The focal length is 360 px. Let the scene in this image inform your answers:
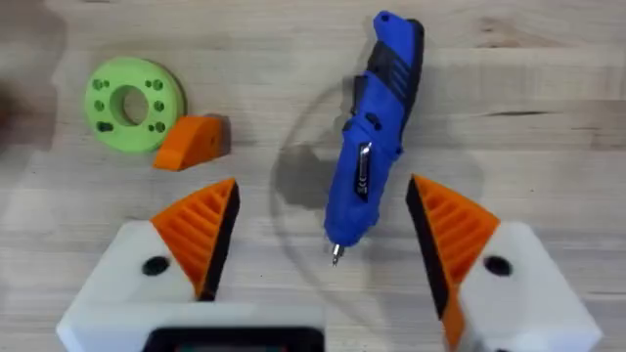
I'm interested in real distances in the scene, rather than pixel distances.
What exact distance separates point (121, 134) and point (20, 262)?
198 millimetres

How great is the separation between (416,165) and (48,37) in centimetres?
37.7

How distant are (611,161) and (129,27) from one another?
469 millimetres

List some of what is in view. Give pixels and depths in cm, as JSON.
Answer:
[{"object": "green disc", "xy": [132, 103], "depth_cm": 34.9}, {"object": "blue screwdriver", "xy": [372, 171], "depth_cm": 30.4}]

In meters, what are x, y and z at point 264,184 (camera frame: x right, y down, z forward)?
(-0.052, 0.014, 0.355)

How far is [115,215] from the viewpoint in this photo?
14.56 inches

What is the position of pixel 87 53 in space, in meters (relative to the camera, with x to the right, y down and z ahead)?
(-0.223, -0.114, 0.347)

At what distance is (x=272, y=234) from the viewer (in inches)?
14.25

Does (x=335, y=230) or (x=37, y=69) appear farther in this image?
(x=37, y=69)

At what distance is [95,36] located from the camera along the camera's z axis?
344 millimetres

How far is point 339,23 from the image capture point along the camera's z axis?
32.8cm

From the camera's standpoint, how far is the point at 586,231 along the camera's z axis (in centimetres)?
34.1

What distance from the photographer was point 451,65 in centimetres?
32.6

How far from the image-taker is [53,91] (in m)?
0.354

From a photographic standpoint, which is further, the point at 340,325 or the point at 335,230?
the point at 340,325

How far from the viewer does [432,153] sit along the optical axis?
1.113 ft

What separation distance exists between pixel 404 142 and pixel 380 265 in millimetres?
126

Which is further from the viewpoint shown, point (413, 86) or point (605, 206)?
point (605, 206)
